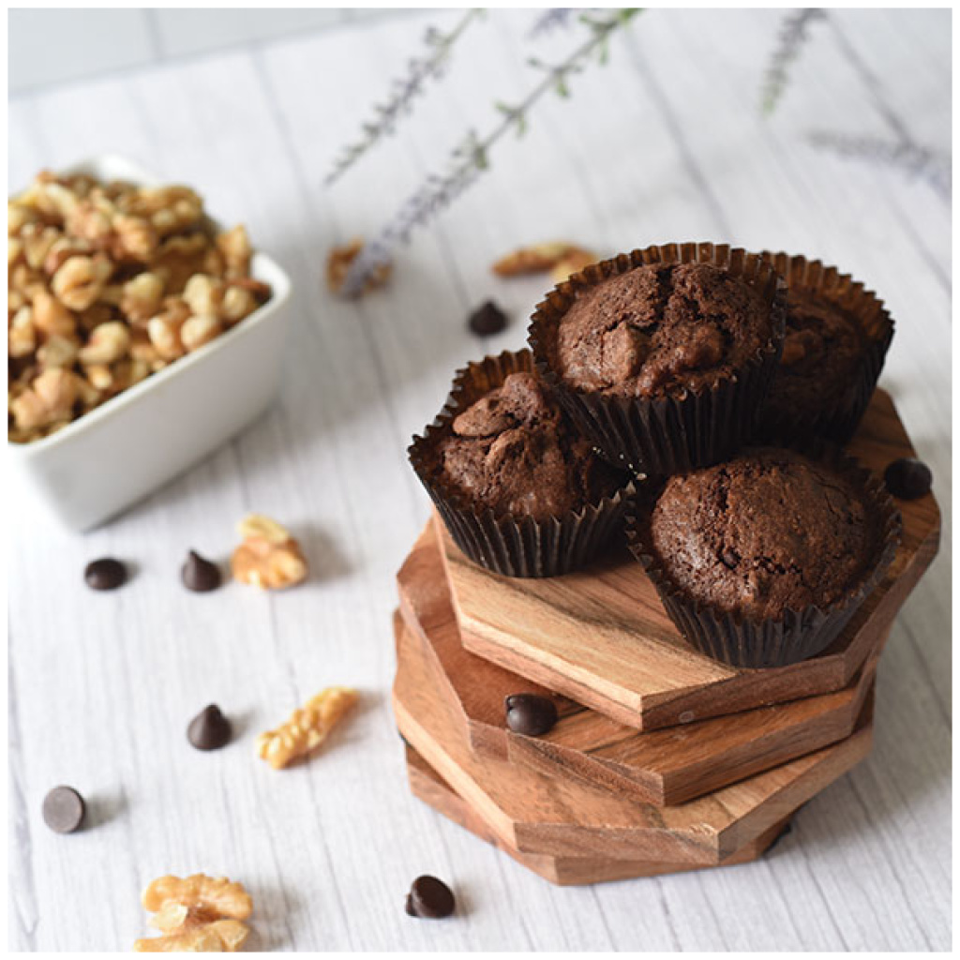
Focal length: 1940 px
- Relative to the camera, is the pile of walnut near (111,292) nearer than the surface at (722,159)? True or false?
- true
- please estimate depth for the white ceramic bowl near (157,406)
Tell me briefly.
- The white ceramic bowl near (157,406) sits about 484 mm away.
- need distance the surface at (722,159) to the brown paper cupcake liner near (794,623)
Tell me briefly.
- I get 236 mm.
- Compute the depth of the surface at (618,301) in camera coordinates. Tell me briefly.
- The camera is 385 mm from the surface at (618,301).
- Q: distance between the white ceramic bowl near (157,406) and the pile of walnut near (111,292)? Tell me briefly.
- 33 mm
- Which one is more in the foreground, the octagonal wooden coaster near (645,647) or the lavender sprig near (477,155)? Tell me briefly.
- The octagonal wooden coaster, I think.
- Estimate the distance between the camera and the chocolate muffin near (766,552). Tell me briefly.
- 379 mm, roughly.
